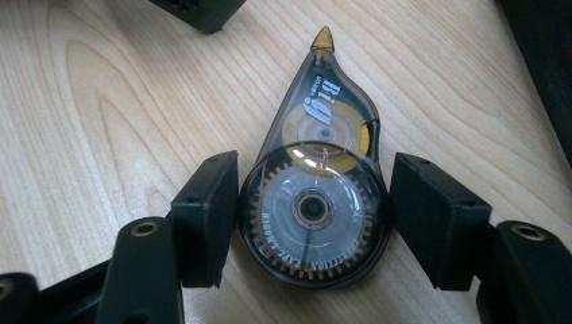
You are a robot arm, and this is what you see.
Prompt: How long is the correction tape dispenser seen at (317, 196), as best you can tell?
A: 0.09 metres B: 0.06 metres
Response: B: 0.06 metres

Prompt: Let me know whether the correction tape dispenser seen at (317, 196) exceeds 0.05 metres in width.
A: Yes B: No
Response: B: No

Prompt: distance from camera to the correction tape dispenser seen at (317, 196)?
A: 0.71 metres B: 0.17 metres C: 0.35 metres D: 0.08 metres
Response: D: 0.08 metres

